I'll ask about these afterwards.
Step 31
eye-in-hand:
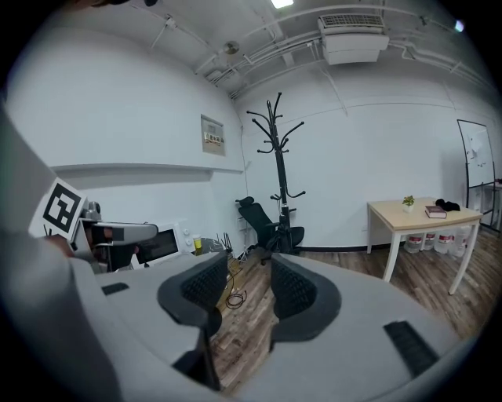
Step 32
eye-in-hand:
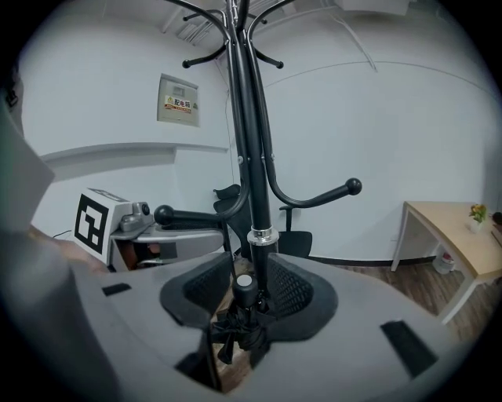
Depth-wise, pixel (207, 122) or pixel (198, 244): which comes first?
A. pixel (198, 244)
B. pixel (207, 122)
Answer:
A
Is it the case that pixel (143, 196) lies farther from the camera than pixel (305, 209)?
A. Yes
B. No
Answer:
B
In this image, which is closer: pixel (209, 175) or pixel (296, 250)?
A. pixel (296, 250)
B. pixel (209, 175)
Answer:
A
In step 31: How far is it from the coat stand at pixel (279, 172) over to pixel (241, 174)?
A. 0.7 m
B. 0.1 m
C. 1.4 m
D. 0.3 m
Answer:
C
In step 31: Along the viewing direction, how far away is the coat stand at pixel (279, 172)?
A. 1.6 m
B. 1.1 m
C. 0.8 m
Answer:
C
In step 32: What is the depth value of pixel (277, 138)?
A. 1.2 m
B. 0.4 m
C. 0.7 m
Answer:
A
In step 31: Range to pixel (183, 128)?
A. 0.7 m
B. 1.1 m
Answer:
B
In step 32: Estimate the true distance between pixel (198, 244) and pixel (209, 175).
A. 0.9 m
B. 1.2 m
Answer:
B
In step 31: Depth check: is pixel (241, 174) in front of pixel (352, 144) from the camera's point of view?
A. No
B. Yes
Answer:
A
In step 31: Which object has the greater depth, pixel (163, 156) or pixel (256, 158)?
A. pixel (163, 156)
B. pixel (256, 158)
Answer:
B
